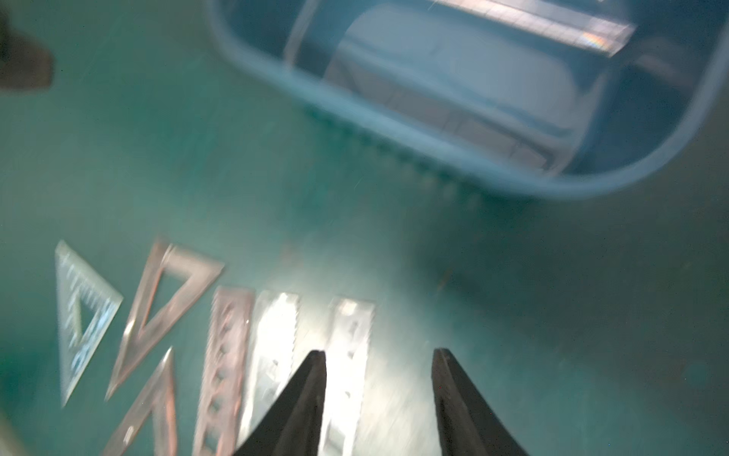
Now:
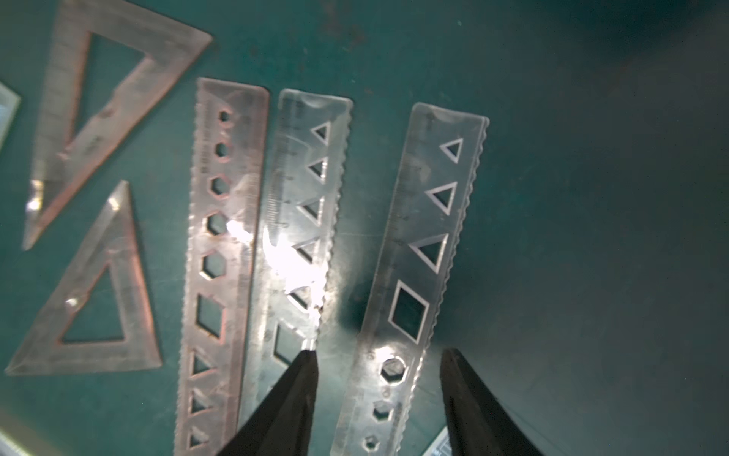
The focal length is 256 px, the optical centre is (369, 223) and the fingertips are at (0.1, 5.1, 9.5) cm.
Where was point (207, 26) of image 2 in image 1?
[224, 257]
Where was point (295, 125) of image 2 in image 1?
[267, 310]
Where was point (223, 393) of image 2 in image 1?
out of view
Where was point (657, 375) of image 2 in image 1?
out of view
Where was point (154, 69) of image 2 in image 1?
[195, 282]
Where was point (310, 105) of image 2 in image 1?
[275, 298]
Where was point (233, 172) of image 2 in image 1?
[231, 340]
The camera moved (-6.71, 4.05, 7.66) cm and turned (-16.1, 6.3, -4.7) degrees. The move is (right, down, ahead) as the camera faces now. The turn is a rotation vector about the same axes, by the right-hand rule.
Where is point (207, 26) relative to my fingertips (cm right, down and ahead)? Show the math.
Match in image 1: (224, 257)
Lens distortion: small, but non-square pixels can throw off triangulation
Depth: about 11.2 cm
Right of the camera: about -7.2 cm
Down from the camera: about -8.1 cm
Offset = (right, down, depth) - fingertips = (-7.2, -8.1, 11.2) - (0.1, 5.1, 9.5) = (-7.3, -13.2, 1.7) cm
Between the fingers? no
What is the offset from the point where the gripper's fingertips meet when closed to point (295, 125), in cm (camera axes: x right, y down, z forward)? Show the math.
Match in image 1: (267, 310)
Lens distortion: small, but non-square pixels can throw off triangulation
Depth: about 11.3 cm
Right of the camera: about -3.3 cm
Down from the camera: about -4.1 cm
Offset = (right, down, depth) - fingertips = (-3.3, -4.1, 11.3) - (0.1, 5.1, 9.5) = (-3.4, -9.2, 1.8) cm
Between the fingers? no
